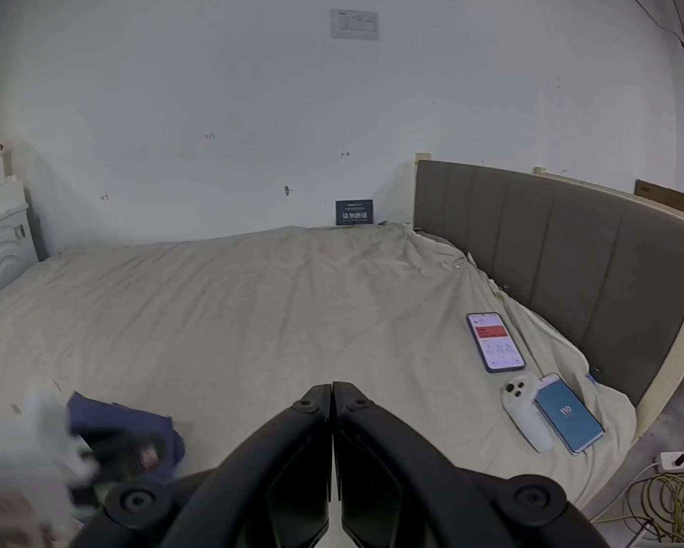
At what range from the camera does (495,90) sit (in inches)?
43.71

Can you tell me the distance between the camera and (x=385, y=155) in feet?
3.936

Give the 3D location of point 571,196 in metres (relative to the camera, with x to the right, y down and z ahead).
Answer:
(0.425, -0.138, 0.387)

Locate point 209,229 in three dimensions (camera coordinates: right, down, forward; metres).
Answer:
(-0.627, -0.210, 1.215)

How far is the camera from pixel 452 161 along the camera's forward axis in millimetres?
1249

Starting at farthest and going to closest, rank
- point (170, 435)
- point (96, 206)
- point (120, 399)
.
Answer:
1. point (96, 206)
2. point (120, 399)
3. point (170, 435)

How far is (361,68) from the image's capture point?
1015 millimetres

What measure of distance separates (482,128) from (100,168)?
6.488ft

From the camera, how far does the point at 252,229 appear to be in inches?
49.22

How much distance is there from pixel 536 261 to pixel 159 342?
2.660ft

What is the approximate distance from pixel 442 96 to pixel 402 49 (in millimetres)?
299

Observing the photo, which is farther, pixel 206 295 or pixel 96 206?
pixel 96 206

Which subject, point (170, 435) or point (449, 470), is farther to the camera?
point (170, 435)

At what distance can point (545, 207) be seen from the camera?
17.94 inches

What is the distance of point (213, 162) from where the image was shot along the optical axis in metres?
1.098

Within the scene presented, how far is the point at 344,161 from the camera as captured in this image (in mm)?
1189

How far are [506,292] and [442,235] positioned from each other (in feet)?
1.298

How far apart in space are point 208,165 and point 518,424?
135.9 cm

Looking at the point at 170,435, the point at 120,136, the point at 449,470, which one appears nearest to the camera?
the point at 449,470

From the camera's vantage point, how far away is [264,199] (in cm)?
120.4

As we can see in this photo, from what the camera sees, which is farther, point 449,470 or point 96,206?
point 96,206

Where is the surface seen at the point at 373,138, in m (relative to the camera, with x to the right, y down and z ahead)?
(0.144, -0.614, 1.160)

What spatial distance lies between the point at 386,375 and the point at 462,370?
13.4cm
